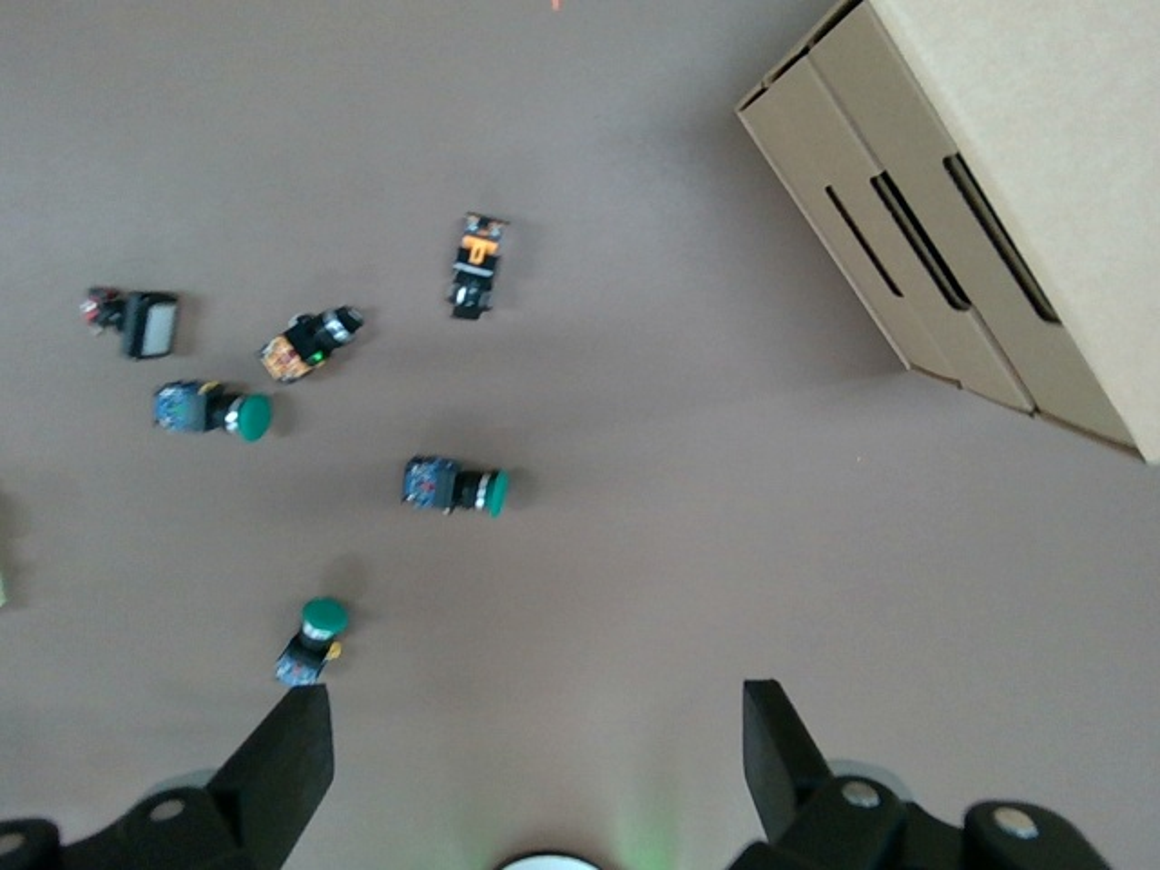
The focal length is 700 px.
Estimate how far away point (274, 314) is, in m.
0.543
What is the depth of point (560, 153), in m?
0.511
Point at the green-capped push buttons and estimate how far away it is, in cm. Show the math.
Pixel: (454, 484)
Opposite edges: (403, 479), (507, 493)
Size in pixels = sqrt((507 - 403)^2 + (493 - 479)^2) = 105 px
Physical size ≈ 8.3 cm
Depth = focal length * physical size / size in pixels = 700 * 8.3 / 105 = 55.3 cm
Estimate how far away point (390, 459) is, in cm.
57.5
